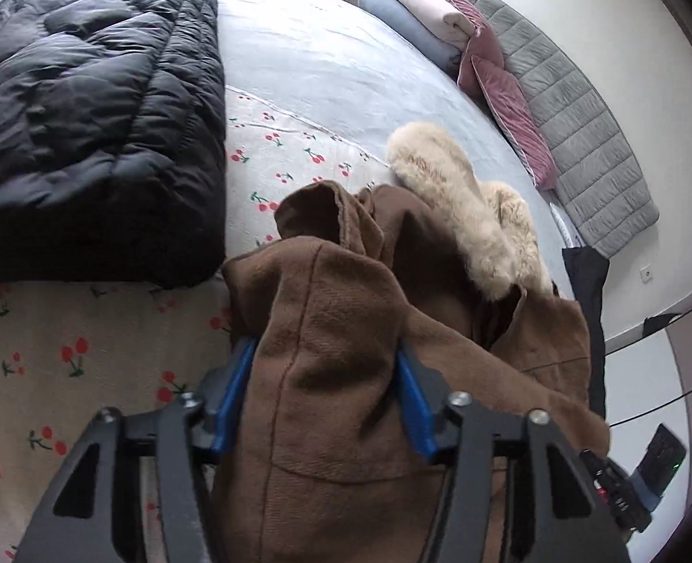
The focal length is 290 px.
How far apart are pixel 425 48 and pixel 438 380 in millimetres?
1422

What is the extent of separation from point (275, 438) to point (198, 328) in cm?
6.4

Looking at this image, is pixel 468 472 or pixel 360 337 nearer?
pixel 468 472

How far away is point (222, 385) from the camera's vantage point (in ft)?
0.25

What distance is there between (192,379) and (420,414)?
0.09 meters

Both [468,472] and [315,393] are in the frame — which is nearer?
[468,472]

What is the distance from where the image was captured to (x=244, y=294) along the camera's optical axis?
4.13 inches

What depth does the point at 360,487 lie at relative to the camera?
0.08 meters

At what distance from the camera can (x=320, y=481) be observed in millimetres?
70

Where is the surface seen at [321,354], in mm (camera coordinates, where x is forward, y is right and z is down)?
(84, -7, 22)

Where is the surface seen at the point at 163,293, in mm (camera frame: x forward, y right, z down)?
(108, -79, 5)

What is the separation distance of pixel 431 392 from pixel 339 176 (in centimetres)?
18.0

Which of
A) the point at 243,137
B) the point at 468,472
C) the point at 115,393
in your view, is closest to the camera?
the point at 468,472

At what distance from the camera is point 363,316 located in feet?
0.31

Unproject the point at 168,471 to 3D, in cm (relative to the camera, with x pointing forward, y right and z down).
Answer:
(4.4, -3.7, 4.1)

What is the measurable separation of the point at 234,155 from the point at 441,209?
15.0 cm

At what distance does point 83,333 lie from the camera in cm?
8.1

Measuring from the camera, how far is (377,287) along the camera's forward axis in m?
0.10

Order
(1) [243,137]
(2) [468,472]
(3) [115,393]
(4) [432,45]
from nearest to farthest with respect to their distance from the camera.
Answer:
(2) [468,472] → (3) [115,393] → (1) [243,137] → (4) [432,45]

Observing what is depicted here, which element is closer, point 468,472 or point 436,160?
point 468,472

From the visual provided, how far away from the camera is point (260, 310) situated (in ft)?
0.34

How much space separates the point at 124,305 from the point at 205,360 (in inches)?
1.70

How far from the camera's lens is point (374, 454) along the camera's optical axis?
8.3 centimetres
